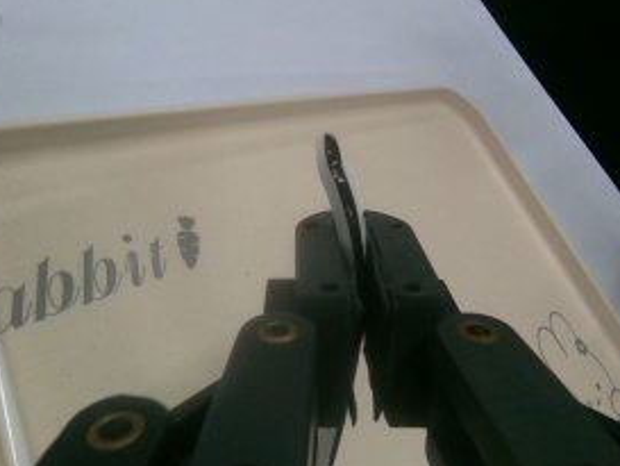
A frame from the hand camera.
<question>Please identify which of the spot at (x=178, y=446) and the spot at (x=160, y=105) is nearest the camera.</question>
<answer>spot at (x=178, y=446)</answer>
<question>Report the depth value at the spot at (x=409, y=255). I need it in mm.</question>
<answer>90</answer>
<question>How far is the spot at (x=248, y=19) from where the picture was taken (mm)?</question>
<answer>262</answer>
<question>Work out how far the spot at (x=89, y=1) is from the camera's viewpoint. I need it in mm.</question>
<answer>202</answer>
